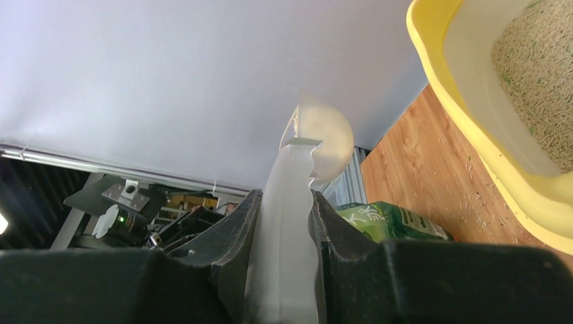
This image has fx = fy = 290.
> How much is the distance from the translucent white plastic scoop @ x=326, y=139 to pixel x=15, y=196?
3895 millimeters
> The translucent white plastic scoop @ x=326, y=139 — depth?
169 millimeters
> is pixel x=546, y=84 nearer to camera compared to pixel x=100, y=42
yes
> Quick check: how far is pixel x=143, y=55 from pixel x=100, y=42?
80 millimeters
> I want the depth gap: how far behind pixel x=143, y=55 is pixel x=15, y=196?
2326 millimeters
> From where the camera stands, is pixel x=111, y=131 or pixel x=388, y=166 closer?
pixel x=388, y=166
